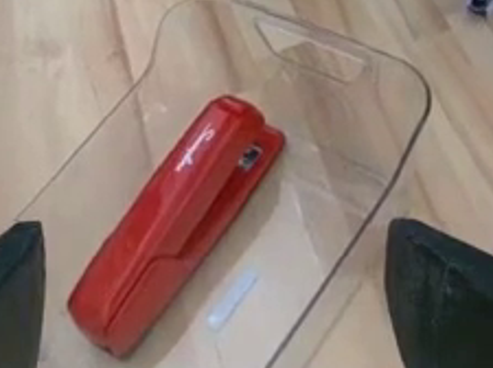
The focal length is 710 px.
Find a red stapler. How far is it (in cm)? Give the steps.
Position in the image: (176, 224)
Endpoints: (87, 338), (258, 111)
Apparent size = sqrt((258 - 87)^2 + (338 - 111)^2) = 284 px
Physical size: about 17.0 cm
Distance from the camera = focal length * physical size / apparent size = 710 * 17.0 / 284 = 42.5 cm
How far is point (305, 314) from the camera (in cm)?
41.2
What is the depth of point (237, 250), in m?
0.45
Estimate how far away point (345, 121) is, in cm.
48.5
